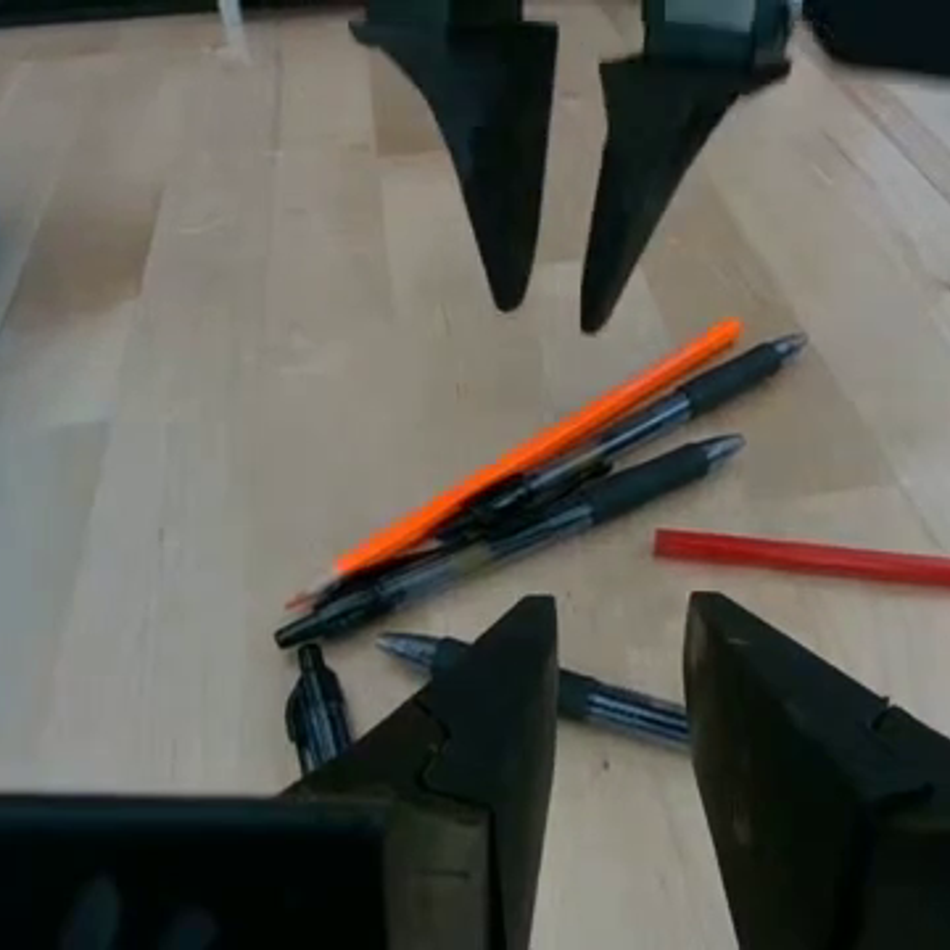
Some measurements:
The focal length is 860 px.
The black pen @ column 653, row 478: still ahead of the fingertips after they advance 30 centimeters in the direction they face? No.
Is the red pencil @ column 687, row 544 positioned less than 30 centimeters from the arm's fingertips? Yes.
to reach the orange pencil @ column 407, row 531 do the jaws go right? No.
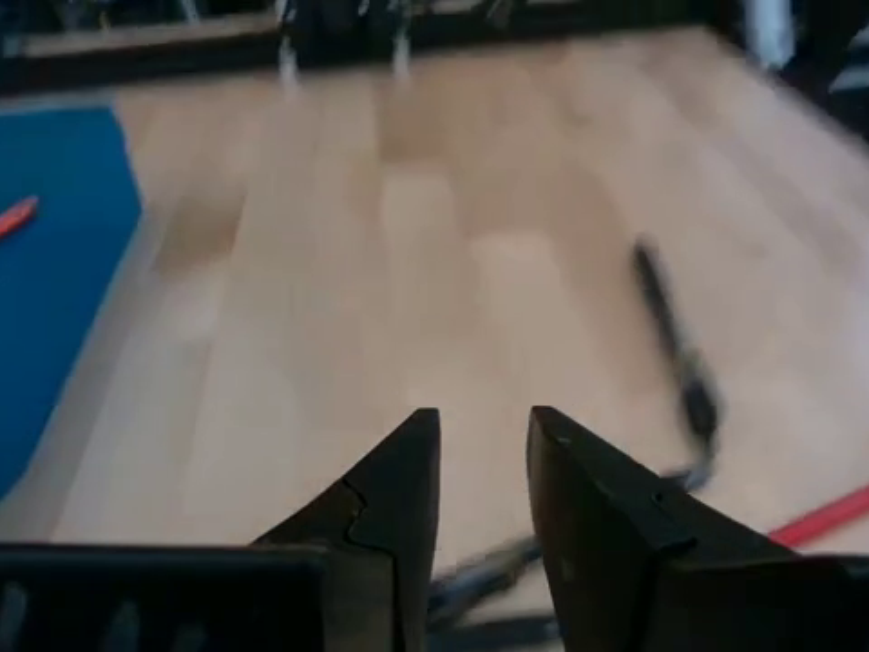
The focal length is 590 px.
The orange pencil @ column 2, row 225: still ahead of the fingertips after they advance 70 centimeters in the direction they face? No.
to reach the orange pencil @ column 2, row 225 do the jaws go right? No.
